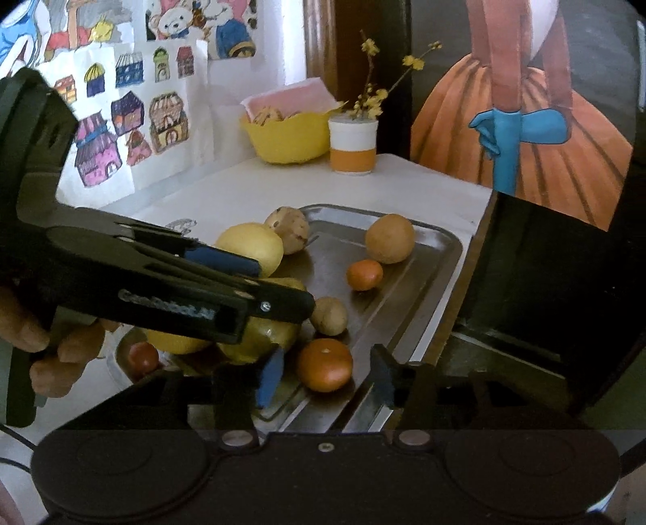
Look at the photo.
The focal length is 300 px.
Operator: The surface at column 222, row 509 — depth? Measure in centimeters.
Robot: Estimated at 3.6 cm.
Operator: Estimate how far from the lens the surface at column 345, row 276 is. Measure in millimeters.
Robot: It's 274 mm away.
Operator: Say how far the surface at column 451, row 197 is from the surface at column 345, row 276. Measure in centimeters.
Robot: That's roughly 25.7 cm.
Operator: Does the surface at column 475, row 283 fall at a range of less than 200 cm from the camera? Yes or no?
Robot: Yes
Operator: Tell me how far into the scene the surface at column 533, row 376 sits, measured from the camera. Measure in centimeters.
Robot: I'd estimate 82.3 cm.
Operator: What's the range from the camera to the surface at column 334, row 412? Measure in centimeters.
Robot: The depth is 16.5 cm.
